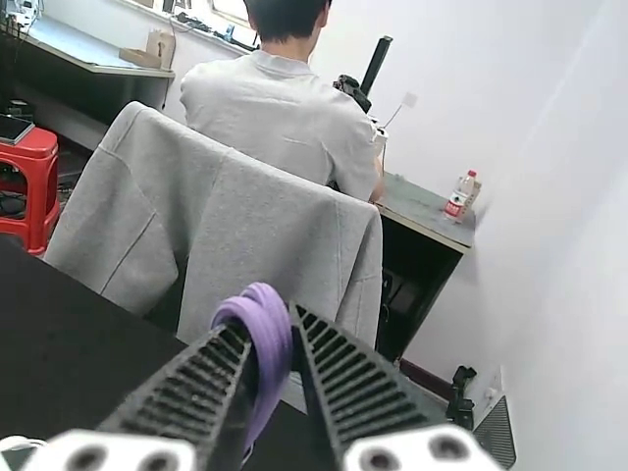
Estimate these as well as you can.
The surface at <302, 239> is how far from the surface at <195, 57>? No need to be exact. Don't use digits.
one hundred eighty-three centimetres

The surface at <489, 147> is how far from the surface at <318, 232>? No need to be exact. Don't use digits.
one hundred twenty-eight centimetres

The surface at <483, 104> is how far from the surface at <27, 87>? No need to be exact. Don't use digits.
two hundred twenty centimetres

The surface at <318, 232> and the surface at <195, 57>: which of them is farther from the lens?
the surface at <195, 57>

So how far away from us is the surface at <483, 104> in this picture? No need to be exact. Don't use digits.
one hundred seventy-one centimetres

